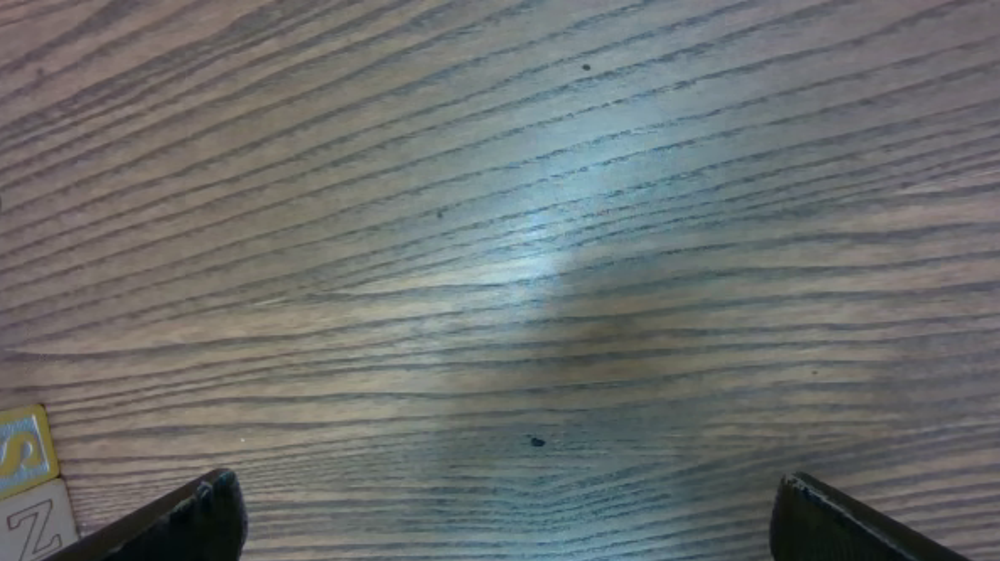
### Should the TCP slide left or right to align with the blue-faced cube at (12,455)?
left

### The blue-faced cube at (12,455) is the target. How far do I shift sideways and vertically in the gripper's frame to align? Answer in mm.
180 left; 62 down

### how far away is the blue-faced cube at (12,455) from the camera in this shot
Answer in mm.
198

